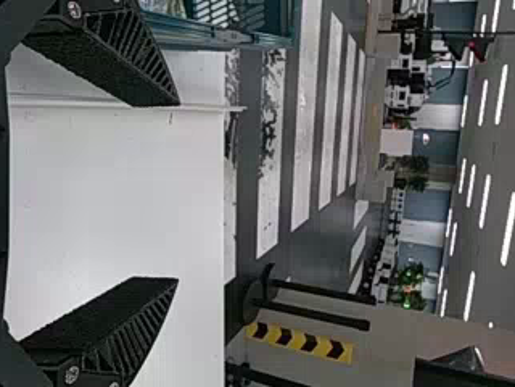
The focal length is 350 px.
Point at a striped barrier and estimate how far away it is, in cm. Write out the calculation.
Pixel: (321, 347)
Edge pixels: (246, 328), (351, 355)
Apparent size = √((351 − 246)² + (355 − 328)²) = 108 px
Physical size ≈ 78.4 cm
Distance = focal length × physical size / apparent size = 350 × 78.4 / 108 = 254.1 cm
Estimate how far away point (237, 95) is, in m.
2.096
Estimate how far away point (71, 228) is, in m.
0.358
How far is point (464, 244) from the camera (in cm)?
980.4
